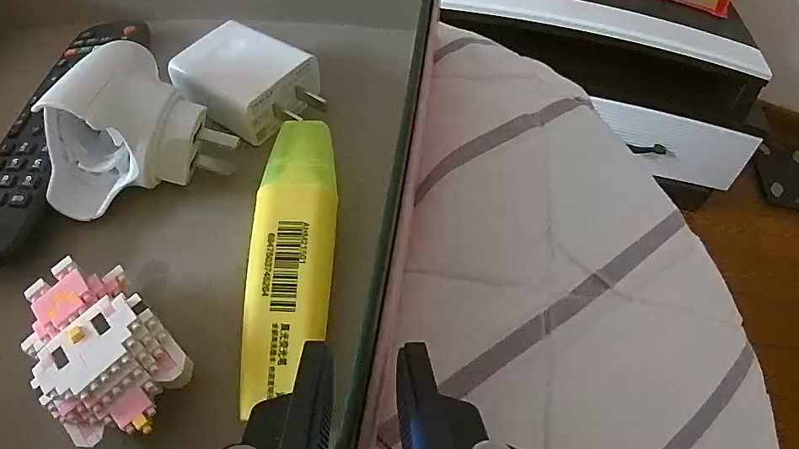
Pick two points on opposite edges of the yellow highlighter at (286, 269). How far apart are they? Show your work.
Physical size: about 2.6 cm
Edges: (246, 266), (333, 274)
Size in the image = sqrt((333 - 246)^2 + (274 - 266)^2) = 87 px
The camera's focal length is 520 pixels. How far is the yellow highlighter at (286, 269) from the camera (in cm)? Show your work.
Distance from the camera = focal length * physical size / size in the image = 520 * 2.6 / 87 = 15.5 cm
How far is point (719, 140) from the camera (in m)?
0.849
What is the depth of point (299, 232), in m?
0.155
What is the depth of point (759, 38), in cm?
99.0
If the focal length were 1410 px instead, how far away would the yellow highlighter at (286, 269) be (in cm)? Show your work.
Distance from the camera = focal length * physical size / size in the image = 1410 * 2.6 / 87 = 42.1 cm
